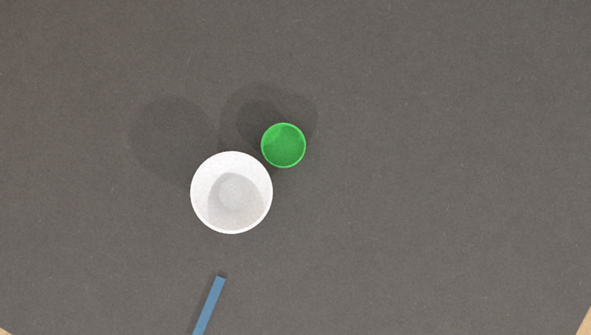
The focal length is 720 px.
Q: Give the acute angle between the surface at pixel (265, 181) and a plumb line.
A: 30°
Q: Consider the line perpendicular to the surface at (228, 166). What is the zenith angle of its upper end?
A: 58°
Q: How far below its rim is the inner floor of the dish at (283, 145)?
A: 0.021 meters
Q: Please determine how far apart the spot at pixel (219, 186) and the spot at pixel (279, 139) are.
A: 0.114 meters
